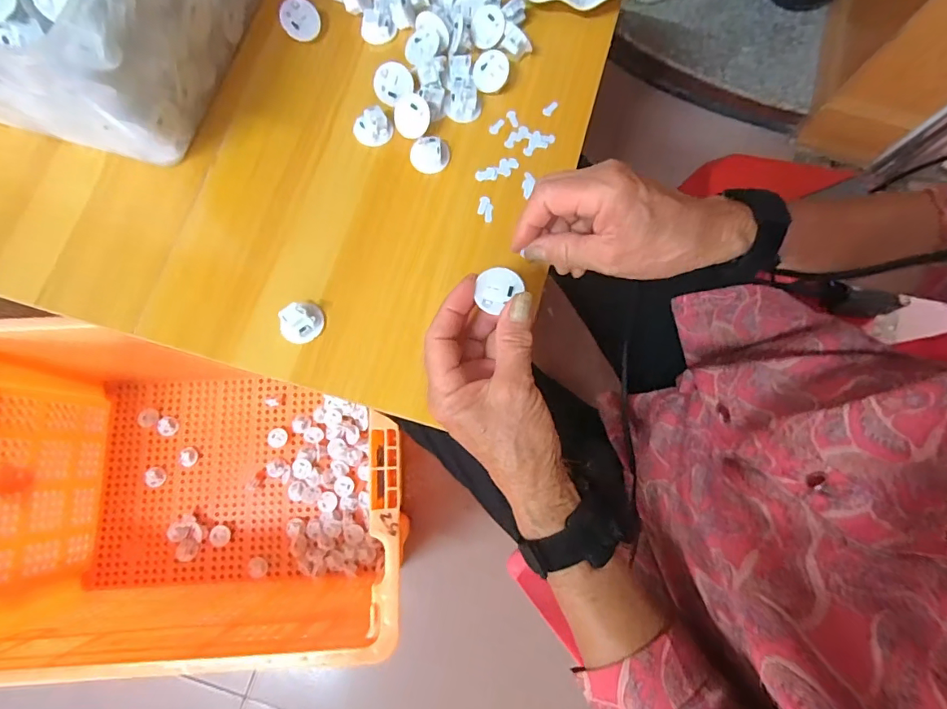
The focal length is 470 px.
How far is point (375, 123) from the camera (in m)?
0.393
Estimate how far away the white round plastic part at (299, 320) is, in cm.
35.8
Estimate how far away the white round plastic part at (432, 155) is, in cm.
39.6
